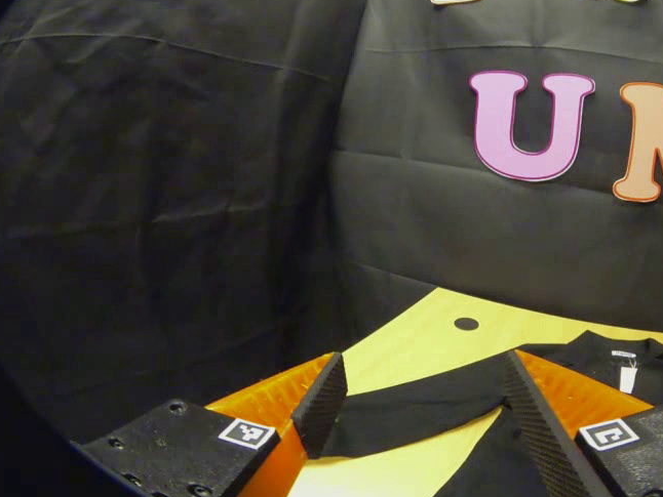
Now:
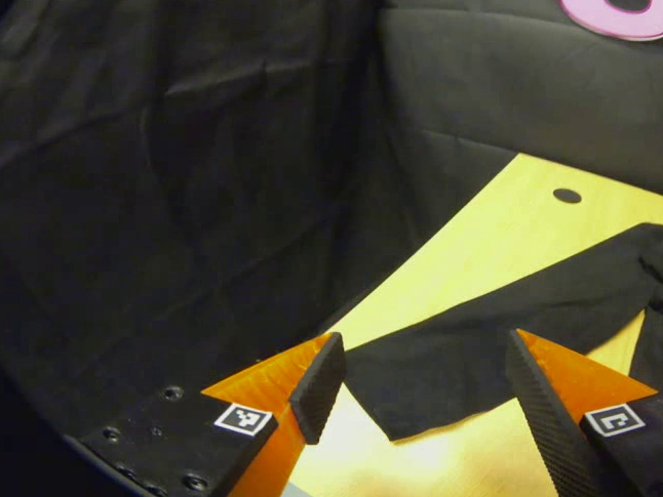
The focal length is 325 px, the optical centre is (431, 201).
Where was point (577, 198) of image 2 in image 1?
[474, 325]
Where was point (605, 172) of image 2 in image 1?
[510, 301]
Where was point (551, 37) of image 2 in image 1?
[466, 183]
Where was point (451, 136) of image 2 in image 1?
[382, 268]
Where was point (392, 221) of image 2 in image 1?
[334, 336]
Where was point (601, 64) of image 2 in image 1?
[508, 204]
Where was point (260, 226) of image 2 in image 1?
[218, 329]
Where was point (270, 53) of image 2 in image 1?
[234, 195]
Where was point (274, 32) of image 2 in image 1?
[238, 176]
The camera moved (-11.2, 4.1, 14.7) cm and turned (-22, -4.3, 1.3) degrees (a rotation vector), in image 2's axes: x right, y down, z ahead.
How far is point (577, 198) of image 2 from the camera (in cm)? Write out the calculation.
Same point in image 1: (474, 325)
Lens distortion: too large to triangulate
Estimated depth: about 51.3 cm
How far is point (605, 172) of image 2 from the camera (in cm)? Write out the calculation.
Same point in image 1: (510, 301)
Lens distortion: too large to triangulate
Estimated depth: about 63.9 cm
